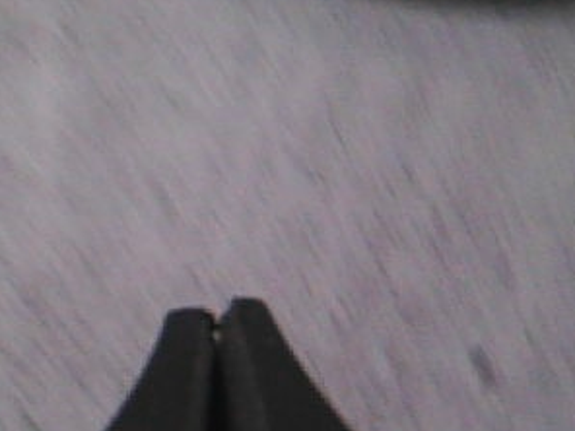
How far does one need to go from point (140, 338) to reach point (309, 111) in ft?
0.35

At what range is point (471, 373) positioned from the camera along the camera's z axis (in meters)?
0.21

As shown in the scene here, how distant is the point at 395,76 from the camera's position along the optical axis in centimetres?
31.0

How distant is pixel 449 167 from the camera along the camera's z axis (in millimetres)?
272

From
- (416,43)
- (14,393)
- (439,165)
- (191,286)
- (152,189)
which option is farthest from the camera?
(416,43)

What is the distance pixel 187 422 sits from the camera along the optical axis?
0.09 metres

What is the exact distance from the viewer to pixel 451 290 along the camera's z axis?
231 mm

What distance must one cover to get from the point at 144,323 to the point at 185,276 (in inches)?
0.71

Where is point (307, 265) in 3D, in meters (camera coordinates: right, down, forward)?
(0.005, 0.012, 0.232)

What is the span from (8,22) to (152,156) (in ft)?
0.29

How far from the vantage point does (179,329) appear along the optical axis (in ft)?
0.35

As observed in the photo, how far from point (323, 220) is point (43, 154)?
7.8 cm

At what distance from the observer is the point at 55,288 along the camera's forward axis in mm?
215

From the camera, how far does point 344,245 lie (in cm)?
23.9

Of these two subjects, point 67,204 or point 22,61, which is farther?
point 22,61

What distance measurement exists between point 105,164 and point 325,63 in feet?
0.30

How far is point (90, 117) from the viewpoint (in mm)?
271

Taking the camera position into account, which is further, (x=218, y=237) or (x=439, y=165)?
(x=439, y=165)

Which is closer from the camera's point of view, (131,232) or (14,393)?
(14,393)

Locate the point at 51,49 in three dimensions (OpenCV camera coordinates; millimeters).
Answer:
(-76, -53, 298)

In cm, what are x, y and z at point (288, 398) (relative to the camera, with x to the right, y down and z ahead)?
(0.0, 1.7, 9.2)

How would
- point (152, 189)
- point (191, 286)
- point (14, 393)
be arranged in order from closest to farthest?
point (14, 393) < point (191, 286) < point (152, 189)
